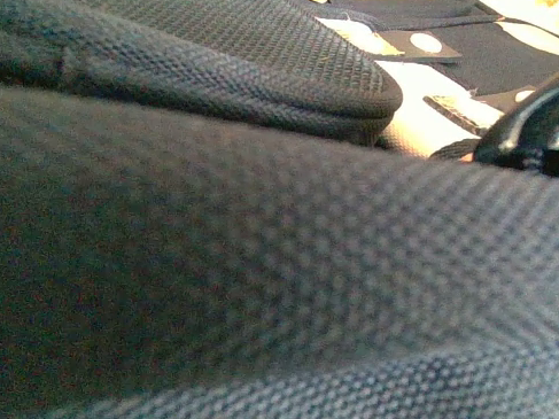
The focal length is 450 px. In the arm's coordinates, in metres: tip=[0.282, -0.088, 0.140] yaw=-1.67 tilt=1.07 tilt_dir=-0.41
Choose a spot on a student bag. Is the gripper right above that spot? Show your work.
Student bag: pixel (292, 263)
Spot straight below the gripper: (327, 358)
Offset right in the image ≈ -0.029 m
Offset up in the image ≈ 0.000 m
Image right, in the arm's axes = (cos(yaw), sin(yaw)) = (cos(-1.67), sin(-1.67)) = (-0.099, -0.995)
Image up, in the arm's axes = (-sin(yaw), cos(yaw)) = (0.995, -0.099)
Move = offset right * image right + offset up * image up = -0.029 * (-0.099, -0.995) + 0.000 * (0.995, -0.099) = (0.003, 0.029) m
New position = tip + move = (0.282, -0.088) + (0.003, 0.029) = (0.285, -0.059) m
Distance to move = sqrt(0.003^2 + 0.029^2) = 0.029 m
Lined up (within 0.02 m)? 0.029 >= 0.02, so no
